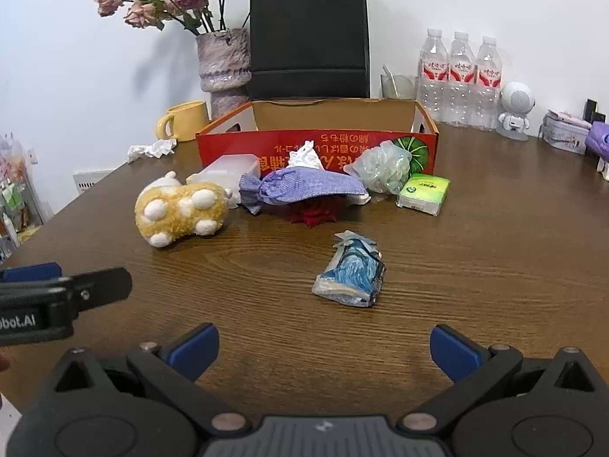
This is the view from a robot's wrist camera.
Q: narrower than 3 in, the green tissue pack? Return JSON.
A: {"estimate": true}
